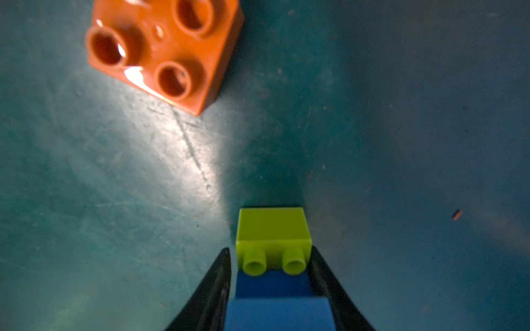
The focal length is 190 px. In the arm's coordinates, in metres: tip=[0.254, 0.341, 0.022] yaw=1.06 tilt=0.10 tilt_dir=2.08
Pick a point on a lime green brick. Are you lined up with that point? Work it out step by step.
Lime green brick: at (273, 238)
Spot straight below the gripper: (271, 249)
Gap right in the image ≈ -0.002 m
Gap up in the image ≈ 0.025 m
Image right, in the arm's axes = (cos(yaw), sin(yaw)) = (cos(1.06), sin(1.06)) = (0.489, 0.872)
Image up, in the arm's axes = (-sin(yaw), cos(yaw)) = (-0.872, 0.489)
Move = gap right * image right + gap up * image up = -0.002 * (0.489, 0.872) + 0.025 * (-0.872, 0.489) = (-0.023, 0.010) m
New position = tip + move = (0.254, 0.341) + (-0.023, 0.010) = (0.231, 0.351) m
Distance to move = sqrt((-0.023)^2 + 0.010^2) = 0.025 m
Lined up (within 0.02 m)? 0.025 >= 0.02, so no
